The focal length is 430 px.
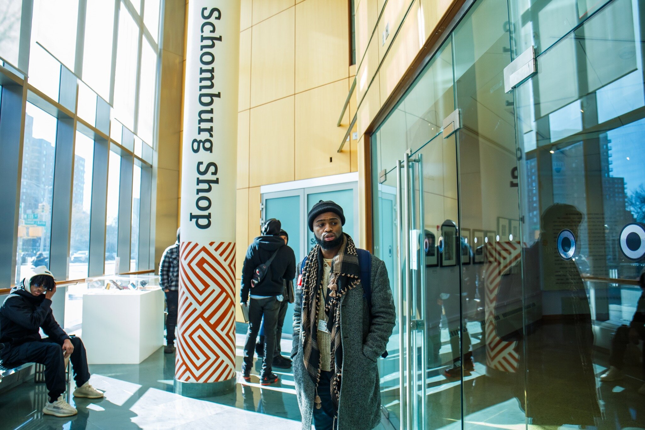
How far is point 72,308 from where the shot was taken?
6.39 meters

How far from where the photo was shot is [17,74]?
4938 millimetres

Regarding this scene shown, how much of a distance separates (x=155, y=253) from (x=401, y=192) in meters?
8.42

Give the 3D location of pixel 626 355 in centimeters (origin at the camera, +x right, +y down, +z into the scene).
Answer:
(73, 34, 103)

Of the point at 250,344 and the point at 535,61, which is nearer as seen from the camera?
the point at 535,61

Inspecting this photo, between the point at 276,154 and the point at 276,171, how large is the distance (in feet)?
1.03

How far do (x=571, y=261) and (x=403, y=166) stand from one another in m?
1.80

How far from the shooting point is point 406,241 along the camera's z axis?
104 inches

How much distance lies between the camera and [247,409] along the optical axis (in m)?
3.89

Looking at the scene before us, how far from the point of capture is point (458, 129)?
83.6 inches

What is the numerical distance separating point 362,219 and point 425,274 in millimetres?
1899

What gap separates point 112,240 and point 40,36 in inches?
164

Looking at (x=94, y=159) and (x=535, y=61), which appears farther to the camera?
(x=94, y=159)

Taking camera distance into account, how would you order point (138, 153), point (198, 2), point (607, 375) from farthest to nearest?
point (138, 153)
point (198, 2)
point (607, 375)

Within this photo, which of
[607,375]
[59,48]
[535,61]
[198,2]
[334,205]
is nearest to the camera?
[607,375]

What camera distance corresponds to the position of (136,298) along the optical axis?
555 cm

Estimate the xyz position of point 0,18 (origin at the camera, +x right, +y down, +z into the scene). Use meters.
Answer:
(-3.42, -2.09, 4.52)

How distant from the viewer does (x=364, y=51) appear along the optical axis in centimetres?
469

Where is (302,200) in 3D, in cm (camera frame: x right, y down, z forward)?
(-36, -25, 748)

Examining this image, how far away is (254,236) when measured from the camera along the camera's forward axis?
8305 millimetres

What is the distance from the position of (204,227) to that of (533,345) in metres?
3.59

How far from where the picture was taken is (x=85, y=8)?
21.9 ft

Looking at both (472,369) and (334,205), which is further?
(334,205)
